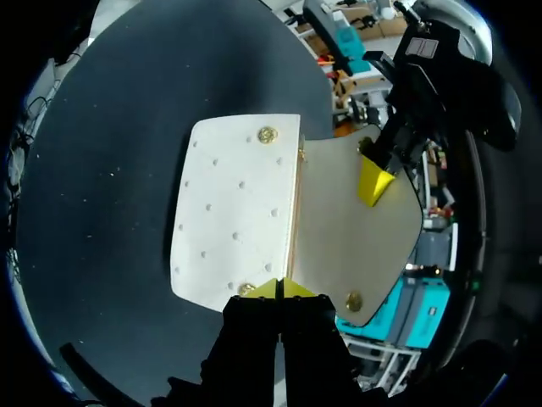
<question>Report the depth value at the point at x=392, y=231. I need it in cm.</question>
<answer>Roughly 12.1 cm.</answer>
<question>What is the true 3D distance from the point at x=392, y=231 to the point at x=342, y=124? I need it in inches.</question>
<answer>Roughly 95.6 in.</answer>
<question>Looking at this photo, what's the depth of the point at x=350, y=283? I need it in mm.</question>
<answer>Roughly 147 mm.</answer>
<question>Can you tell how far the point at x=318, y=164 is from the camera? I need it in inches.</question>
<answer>Roughly 7.5 in.</answer>
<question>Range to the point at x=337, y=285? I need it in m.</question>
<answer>Roughly 0.158 m.</answer>
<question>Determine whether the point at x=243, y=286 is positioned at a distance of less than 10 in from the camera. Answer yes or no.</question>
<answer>Yes.</answer>
